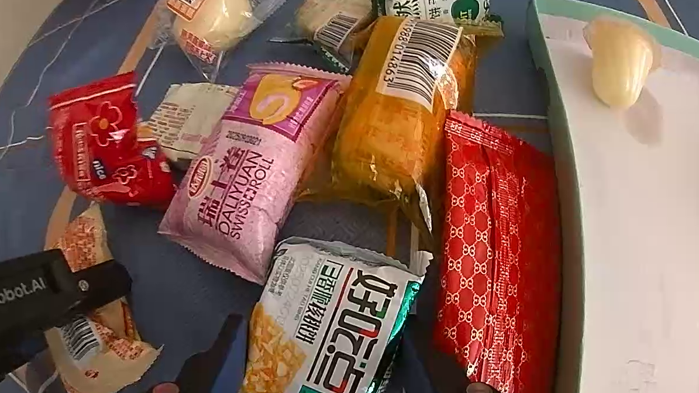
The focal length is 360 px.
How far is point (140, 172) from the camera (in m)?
0.15
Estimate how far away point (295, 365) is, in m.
0.11
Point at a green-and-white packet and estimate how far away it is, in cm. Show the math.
Location: (329, 336)
Opposite edges: (256, 304), (394, 353)
Span in the image = sqrt((394 - 256)^2 + (353 - 304)^2) = 146 px
True span ≈ 4.8 cm
Depth = focal length * true span / span in the image = 360 * 4.8 / 146 = 11.8 cm
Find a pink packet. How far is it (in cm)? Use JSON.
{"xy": [252, 166], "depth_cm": 14.0}
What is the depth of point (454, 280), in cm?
11.0
